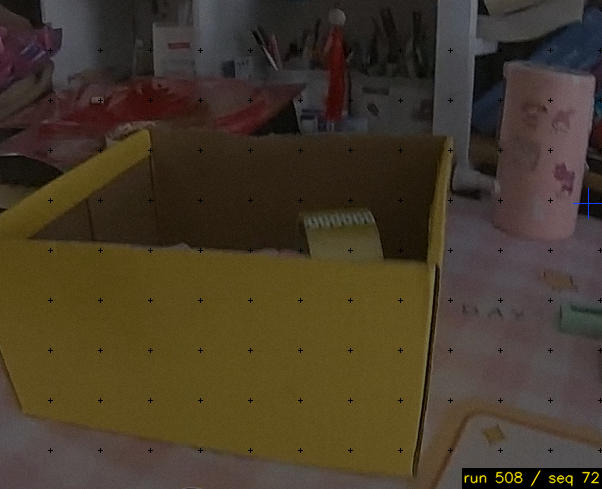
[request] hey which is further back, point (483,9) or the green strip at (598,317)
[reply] point (483,9)
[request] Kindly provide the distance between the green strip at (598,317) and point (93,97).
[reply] 75.9 centimetres
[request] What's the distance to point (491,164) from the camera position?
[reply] 68.4 centimetres
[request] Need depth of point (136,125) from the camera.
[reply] 72.0 centimetres
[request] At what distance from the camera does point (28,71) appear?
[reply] 102.5 centimetres
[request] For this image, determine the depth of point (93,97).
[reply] 85.6 centimetres
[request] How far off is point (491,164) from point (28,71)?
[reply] 85.0 centimetres
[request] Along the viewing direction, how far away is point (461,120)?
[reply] 66.1 centimetres
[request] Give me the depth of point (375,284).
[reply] 23.4 centimetres
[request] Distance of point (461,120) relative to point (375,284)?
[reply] 48.2 centimetres
